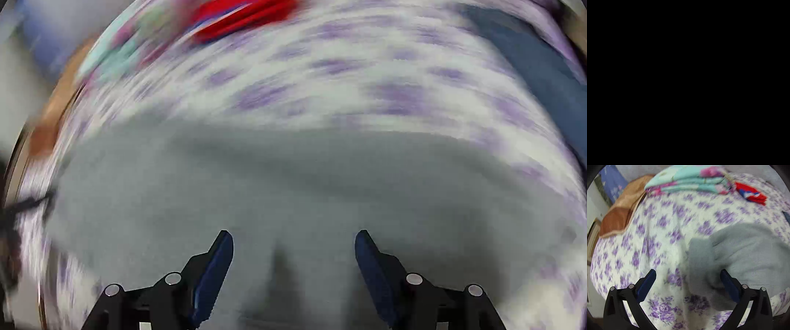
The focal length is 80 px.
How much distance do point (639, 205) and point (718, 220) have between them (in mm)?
370

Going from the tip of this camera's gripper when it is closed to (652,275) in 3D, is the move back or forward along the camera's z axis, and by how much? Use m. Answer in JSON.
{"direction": "back", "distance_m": 0.034}

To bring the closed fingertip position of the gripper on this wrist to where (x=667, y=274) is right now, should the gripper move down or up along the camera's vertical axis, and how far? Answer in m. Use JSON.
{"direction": "down", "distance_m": 0.024}

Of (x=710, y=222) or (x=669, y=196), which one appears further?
(x=669, y=196)

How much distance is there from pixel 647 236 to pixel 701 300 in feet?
0.726

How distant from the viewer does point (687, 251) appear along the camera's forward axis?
18.2 centimetres

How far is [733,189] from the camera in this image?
0.748 ft

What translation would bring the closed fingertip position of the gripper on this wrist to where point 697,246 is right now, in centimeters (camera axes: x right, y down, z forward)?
(1.8, -3.8, 1.4)

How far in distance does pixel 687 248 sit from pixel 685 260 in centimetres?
2.9

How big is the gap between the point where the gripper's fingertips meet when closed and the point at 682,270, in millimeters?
40

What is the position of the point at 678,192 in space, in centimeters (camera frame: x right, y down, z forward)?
(-4.3, -25.4, 28.7)

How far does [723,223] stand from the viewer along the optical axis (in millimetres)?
202

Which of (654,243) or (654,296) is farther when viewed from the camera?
(654,243)

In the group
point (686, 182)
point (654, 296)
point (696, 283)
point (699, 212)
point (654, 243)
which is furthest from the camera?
point (686, 182)

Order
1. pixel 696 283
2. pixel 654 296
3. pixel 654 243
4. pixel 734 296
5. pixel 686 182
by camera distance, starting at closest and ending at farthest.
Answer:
1. pixel 734 296
2. pixel 696 283
3. pixel 654 296
4. pixel 654 243
5. pixel 686 182

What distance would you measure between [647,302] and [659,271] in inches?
3.58

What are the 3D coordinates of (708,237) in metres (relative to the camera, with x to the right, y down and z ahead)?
(0.052, -0.029, 0.191)

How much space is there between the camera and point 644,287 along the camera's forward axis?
0.073m

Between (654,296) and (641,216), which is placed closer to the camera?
(654,296)

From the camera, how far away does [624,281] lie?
0.551ft

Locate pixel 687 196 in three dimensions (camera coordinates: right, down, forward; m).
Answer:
(-0.001, -0.207, 0.265)

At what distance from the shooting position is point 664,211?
0.804 ft

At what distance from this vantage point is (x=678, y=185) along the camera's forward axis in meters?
0.269

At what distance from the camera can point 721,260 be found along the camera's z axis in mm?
128

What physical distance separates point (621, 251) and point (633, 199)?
0.278 metres

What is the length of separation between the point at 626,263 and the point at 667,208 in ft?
0.775

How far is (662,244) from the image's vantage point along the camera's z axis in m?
0.198
